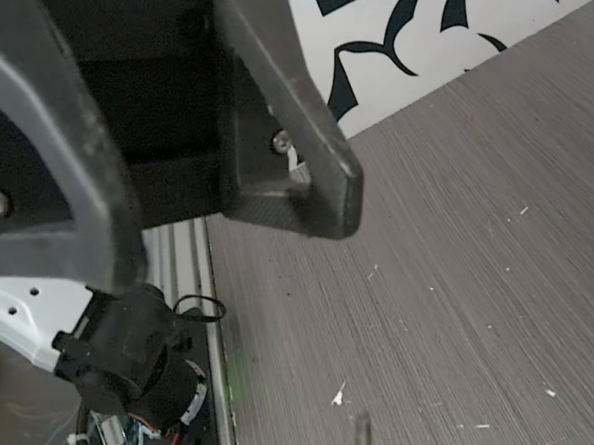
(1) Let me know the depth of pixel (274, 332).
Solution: Maybe 551 mm.
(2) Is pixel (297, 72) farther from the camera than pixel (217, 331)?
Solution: no
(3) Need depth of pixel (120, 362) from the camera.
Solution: Depth: 434 mm.
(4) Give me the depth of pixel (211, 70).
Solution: Close to 162 mm.
